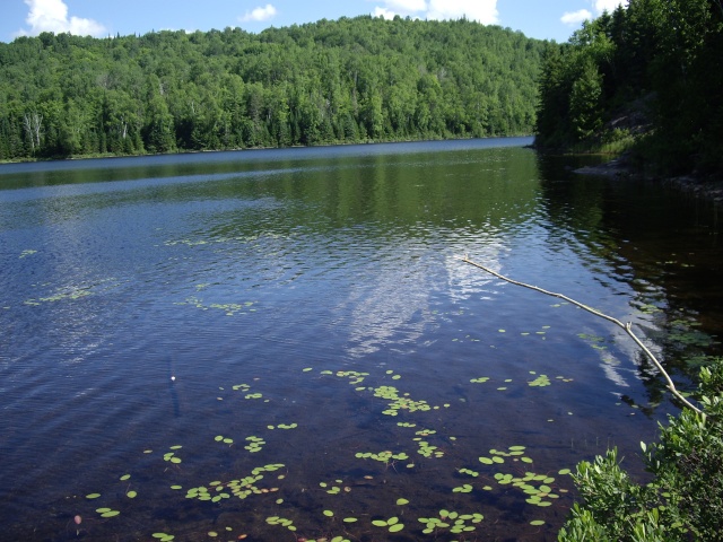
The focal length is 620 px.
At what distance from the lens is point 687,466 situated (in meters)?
6.45

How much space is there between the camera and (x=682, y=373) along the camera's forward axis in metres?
14.0

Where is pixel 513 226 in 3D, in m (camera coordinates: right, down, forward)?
(8.94, -2.62, 36.41)

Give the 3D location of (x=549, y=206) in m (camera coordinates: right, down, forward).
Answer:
(13.38, -4.62, 44.03)

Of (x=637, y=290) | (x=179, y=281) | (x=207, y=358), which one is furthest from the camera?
(x=179, y=281)

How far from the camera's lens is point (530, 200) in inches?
1864

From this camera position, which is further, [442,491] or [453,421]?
[453,421]

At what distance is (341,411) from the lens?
13141 millimetres

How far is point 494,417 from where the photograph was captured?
12.5m

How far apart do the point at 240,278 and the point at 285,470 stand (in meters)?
15.9

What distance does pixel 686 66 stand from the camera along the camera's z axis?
48.2 meters

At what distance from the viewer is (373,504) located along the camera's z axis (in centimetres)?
973

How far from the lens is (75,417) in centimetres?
1368

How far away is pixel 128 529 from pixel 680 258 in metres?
23.5

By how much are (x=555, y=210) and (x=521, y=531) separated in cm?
3543

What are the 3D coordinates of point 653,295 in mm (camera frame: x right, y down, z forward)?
(9545, 794, 20234)

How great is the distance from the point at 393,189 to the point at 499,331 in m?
44.7

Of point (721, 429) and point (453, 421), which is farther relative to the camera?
point (453, 421)

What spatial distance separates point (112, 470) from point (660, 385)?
11.4m

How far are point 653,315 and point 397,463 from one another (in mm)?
10858

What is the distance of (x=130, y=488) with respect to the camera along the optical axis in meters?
10.6

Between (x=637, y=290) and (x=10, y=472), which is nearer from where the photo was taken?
(x=10, y=472)

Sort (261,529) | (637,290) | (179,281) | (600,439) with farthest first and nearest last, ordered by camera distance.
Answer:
(179,281) → (637,290) → (600,439) → (261,529)
